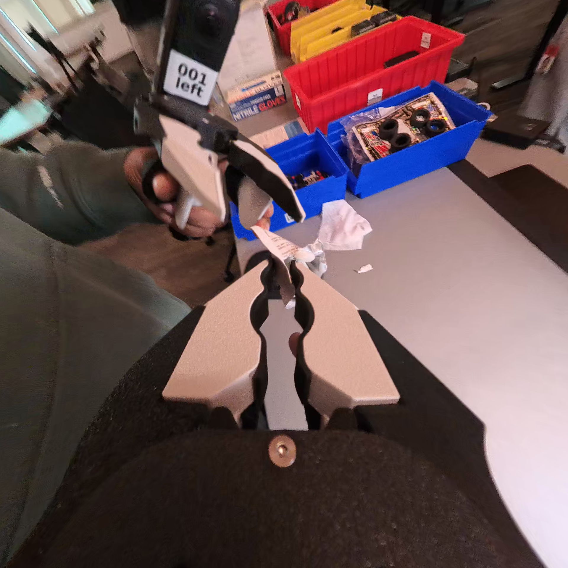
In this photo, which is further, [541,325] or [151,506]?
[541,325]

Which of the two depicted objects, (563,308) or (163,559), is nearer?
(163,559)

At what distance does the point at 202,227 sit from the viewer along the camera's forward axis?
238 millimetres

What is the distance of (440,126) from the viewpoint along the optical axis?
54.6 cm

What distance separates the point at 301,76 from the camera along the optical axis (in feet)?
2.564

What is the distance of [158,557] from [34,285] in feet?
0.779

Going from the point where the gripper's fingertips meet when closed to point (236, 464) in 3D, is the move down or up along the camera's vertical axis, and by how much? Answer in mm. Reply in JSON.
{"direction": "down", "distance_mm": 50}

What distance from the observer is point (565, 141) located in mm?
1181

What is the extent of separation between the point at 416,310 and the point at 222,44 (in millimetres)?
448

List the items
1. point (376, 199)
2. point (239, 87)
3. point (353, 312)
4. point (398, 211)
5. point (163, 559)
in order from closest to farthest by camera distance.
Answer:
point (163, 559)
point (353, 312)
point (398, 211)
point (376, 199)
point (239, 87)

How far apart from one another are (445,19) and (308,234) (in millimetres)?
3610

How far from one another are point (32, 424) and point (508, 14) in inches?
160.97

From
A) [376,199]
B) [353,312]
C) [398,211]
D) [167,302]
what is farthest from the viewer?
[376,199]

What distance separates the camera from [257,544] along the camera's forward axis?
0.038 meters

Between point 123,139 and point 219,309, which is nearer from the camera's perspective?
point 219,309

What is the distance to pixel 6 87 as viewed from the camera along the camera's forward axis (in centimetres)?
321.1

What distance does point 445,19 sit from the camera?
2478mm

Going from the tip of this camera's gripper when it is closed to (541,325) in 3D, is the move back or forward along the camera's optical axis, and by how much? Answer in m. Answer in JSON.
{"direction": "forward", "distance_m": 0.221}

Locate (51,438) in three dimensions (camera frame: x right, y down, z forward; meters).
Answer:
(-0.150, 0.099, 0.153)

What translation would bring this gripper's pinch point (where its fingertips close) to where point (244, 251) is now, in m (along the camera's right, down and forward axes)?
(-0.102, -0.069, 0.464)

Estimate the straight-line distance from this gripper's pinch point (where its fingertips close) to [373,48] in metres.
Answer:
1.002

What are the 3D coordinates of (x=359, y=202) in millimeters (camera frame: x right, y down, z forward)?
(190, -204, 599)

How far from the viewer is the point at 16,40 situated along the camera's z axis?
12.893ft

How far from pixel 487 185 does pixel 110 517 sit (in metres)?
0.727

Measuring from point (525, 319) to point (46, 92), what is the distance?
4.400 metres

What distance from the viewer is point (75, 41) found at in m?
4.316

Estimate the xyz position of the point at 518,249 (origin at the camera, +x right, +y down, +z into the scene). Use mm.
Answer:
(433, -63, 440)
